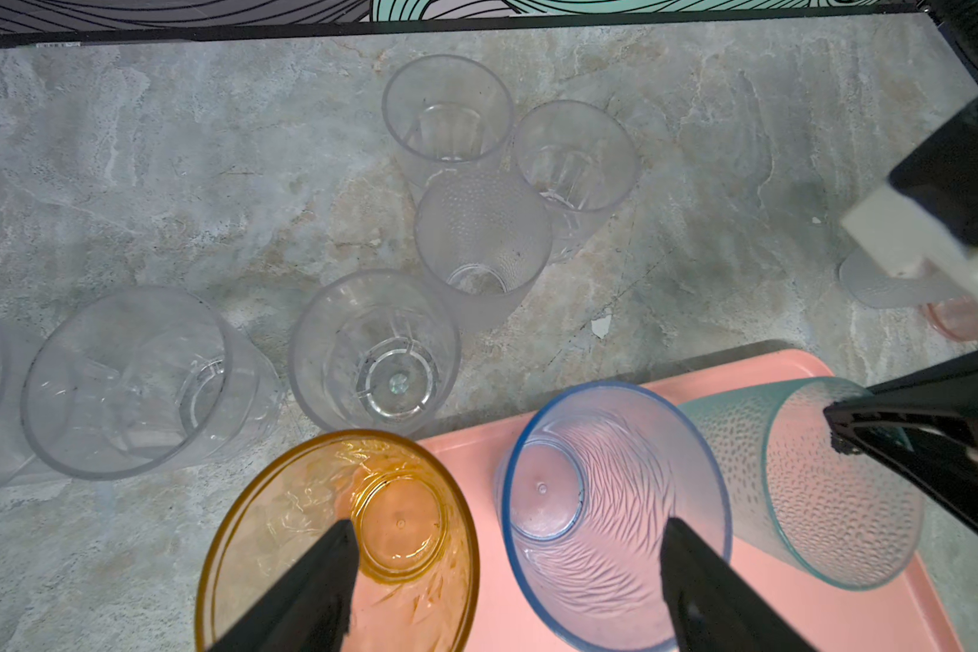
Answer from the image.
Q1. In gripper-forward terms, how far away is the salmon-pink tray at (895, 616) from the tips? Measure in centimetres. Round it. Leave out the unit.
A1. 9

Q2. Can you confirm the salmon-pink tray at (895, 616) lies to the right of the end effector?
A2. Yep

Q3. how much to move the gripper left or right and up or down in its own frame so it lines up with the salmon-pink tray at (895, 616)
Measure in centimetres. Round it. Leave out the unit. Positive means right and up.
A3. [26, -21]

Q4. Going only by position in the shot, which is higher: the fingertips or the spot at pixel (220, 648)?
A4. The fingertips

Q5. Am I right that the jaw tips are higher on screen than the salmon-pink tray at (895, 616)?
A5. Yep

